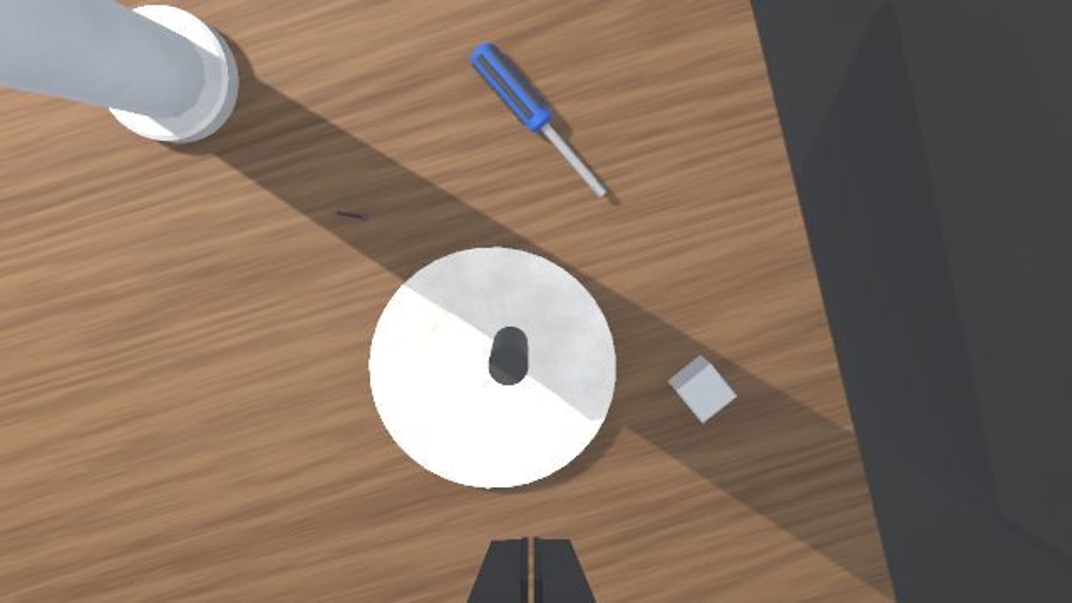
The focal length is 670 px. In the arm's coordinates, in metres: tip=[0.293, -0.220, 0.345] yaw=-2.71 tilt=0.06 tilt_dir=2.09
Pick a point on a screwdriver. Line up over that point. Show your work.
Screwdriver: pixel (525, 103)
Going straight down, the gripper lands at: (526, 312)
Gap right in the image ≈ 0.001 m
Gap up in the image ≈ 0.149 m
Image right, in the arm's axes = (cos(yaw), sin(yaw)) = (cos(-2.71), sin(-2.71)) = (-0.908, -0.418)
Image up, in the arm's axes = (-sin(yaw), cos(yaw)) = (0.418, -0.908)
Move = gap right * image right + gap up * image up = 0.001 * (-0.908, -0.418) + 0.149 * (0.418, -0.908) = (0.061, -0.136) m
Target = tip + move = (0.293, -0.220) + (0.061, -0.136) = (0.354, -0.356) m
Length of the move = sqrt(0.061^2 + (-0.136)^2) = 0.149 m
Lined up to begin with (within 0.02 m)? 0.149 >= 0.02, so no
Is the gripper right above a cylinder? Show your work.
Cylinder: pixel (508, 355)
Going straight down, the gripper lands at: (526, 312)
Gap right in the image ≈ -0.012 m
Gap up in the image ≈ -0.016 m
Image right, in the arm's axes = (cos(yaw), sin(yaw)) = (cos(-2.71), sin(-2.71)) = (-0.908, -0.418)
Image up, in the arm's axes = (-sin(yaw), cos(yaw)) = (0.418, -0.908)
Move = gap right * image right + gap up * image up = -0.012 * (-0.908, -0.418) + (-0.016) * (0.418, -0.908) = (0.004, 0.020) m
Target = tip + move = (0.293, -0.220) + (0.004, 0.020) = (0.297, -0.200) m
Length of the move = sqrt(0.004^2 + 0.020^2) = 0.02040 m
Lined up (within 0.02 m)? 0.02040 >= 0.02, so no
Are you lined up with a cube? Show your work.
Cube: pixel (702, 389)
Going straight down, the gripper lands at: (526, 312)
Gap right in the image ≈ 0.127 m
Gap up in the image ≈ -0.053 m
Image right, in the arm's axes = (cos(yaw), sin(yaw)) = (cos(-2.71), sin(-2.71)) = (-0.908, -0.418)
Image up, in the arm's axes = (-sin(yaw), cos(yaw)) = (0.418, -0.908)
Move = gap right * image right + gap up * image up = 0.127 * (-0.908, -0.418) + (-0.053) * (0.418, -0.908) = (-0.137, -0.005) m
Target = tip + move = (0.293, -0.220) + (-0.137, -0.005) = (0.156, -0.225) m
Length of the move = sqrt((-0.137)^2 + (-0.005)^2) = 0.137 m
Lined up (within 0.02 m)? 0.137 >= 0.02, so no
